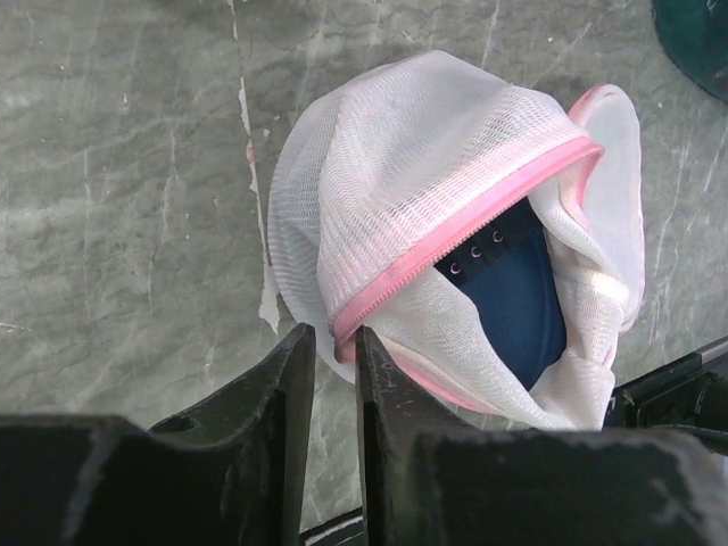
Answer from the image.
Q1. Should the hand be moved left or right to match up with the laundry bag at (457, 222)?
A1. right

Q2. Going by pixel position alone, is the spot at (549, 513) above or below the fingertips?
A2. below

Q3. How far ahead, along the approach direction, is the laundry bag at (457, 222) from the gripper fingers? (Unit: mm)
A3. 19

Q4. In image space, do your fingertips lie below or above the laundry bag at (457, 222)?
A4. below

